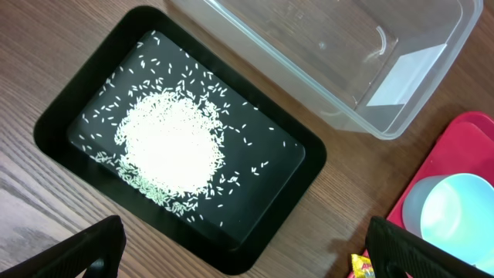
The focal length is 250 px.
1. Suppose the right side of the image were blacked out. Would the yellow wrapper be hidden?
yes
2. From which side should air be blown at the yellow wrapper to move it toward the photo's middle, right or left?
right
